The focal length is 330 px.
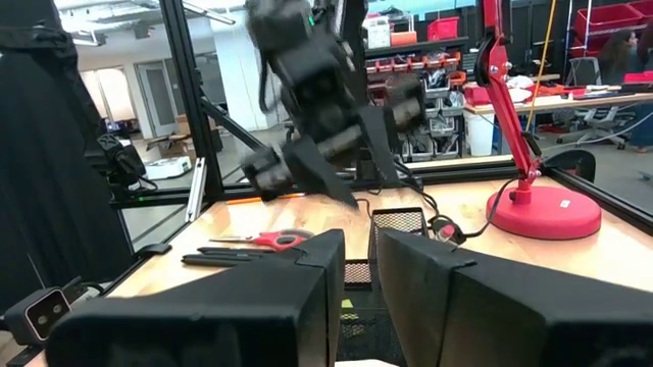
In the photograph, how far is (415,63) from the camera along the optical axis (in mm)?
2094

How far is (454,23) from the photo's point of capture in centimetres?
202.6

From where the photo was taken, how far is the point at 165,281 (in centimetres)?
46.7

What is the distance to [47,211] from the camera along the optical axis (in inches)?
69.47

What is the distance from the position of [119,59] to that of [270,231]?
4525mm

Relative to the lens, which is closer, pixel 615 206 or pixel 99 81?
pixel 615 206

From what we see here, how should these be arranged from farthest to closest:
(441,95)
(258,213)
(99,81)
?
(99,81) → (441,95) → (258,213)

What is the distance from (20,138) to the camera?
166.8cm

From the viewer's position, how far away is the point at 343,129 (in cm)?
30.7

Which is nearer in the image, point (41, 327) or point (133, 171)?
point (41, 327)

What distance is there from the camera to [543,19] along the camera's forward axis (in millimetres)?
3575

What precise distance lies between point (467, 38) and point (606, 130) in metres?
2.383

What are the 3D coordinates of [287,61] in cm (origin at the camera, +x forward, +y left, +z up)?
(28.8, 3.6, 10.8)

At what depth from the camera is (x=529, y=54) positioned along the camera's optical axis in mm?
3666

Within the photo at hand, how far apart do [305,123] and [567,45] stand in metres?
4.557

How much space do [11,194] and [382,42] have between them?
2.288 metres

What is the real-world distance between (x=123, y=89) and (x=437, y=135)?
3.736m

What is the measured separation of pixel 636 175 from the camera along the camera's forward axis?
8.226 ft

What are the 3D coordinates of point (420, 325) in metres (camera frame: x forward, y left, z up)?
(0.082, -0.023, -0.035)

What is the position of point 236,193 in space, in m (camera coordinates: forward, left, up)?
(0.768, 0.215, -0.020)

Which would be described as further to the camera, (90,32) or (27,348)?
(90,32)

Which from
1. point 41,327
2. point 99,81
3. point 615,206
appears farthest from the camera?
point 99,81

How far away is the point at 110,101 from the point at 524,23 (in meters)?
4.855
